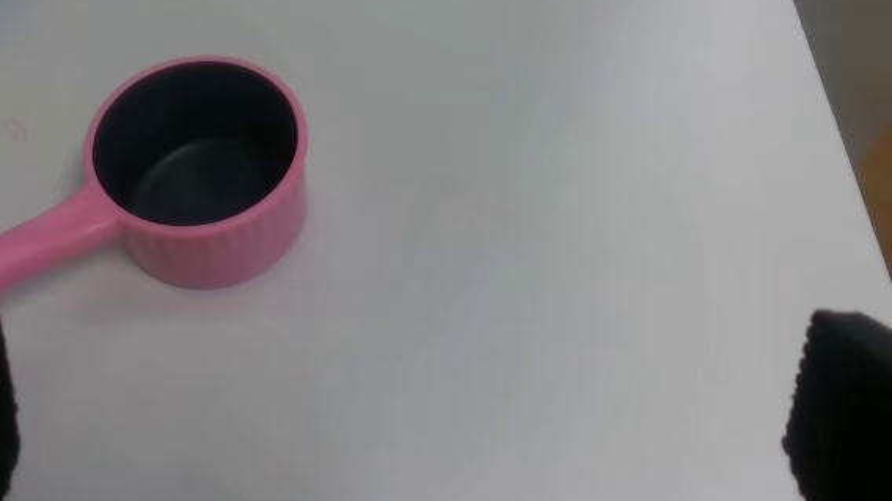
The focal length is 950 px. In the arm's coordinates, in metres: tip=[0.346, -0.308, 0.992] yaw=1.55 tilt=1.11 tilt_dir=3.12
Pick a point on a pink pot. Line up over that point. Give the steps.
Pink pot: pixel (197, 170)
Spot straight below the gripper: below the image
Error right in the image ≈ -0.079 m
Error up in the image ≈ 0.212 m
Image right, in the arm's axes = (cos(yaw), sin(yaw)) = (cos(1.55), sin(1.55)) = (0.021, 1.000)
Image up, in the arm's axes = (-sin(yaw), cos(yaw)) = (-1.000, 0.021)
Move = error right × image right + error up × image up = -0.079 × (0.021, 1.000) + 0.212 × (-1.000, 0.021) = (-0.214, -0.075) m
New position = tip + move = (0.346, -0.308) + (-0.214, -0.075) = (0.132, -0.383) m
Distance to move = √((-0.214)² + (-0.075)²) = 0.227 m
Already lined up (within 0.02 m)? 0.227 ≥ 0.02, so no
